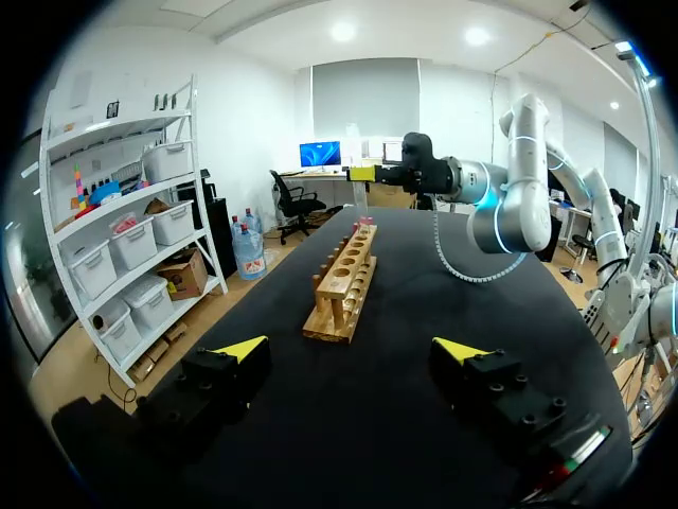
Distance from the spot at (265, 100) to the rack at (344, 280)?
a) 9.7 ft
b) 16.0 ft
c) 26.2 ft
a
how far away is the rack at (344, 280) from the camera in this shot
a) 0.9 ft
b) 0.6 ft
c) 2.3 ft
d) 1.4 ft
a
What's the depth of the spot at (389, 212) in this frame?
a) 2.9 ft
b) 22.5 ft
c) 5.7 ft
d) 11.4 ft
a
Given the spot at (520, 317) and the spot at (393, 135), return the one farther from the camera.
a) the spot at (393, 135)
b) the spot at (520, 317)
a
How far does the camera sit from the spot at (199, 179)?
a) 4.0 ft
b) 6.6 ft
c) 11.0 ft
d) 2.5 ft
a
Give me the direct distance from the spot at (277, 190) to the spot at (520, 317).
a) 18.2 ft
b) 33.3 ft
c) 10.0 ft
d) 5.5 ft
c
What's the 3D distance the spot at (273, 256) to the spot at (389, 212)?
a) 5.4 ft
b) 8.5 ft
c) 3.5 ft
a
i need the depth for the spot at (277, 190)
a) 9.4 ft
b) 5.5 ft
a
